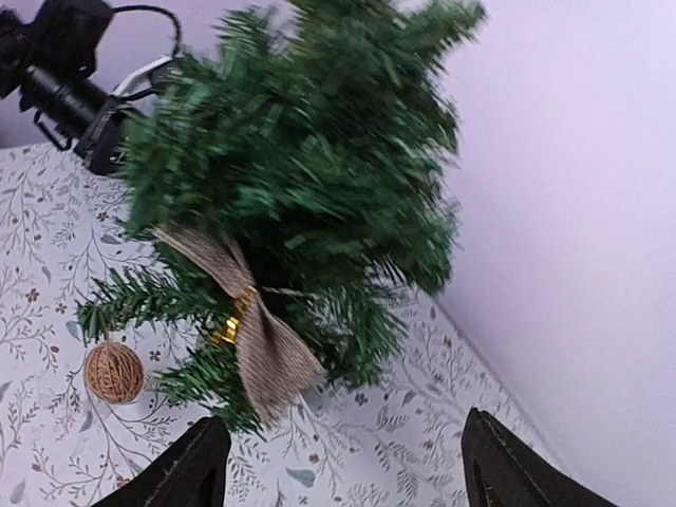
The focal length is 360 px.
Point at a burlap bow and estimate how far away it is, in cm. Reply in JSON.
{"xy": [278, 364], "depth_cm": 14.7}
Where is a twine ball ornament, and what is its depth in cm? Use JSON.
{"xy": [113, 367], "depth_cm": 25.3}
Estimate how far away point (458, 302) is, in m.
0.588
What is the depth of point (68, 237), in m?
0.398
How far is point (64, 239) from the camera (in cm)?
39.2
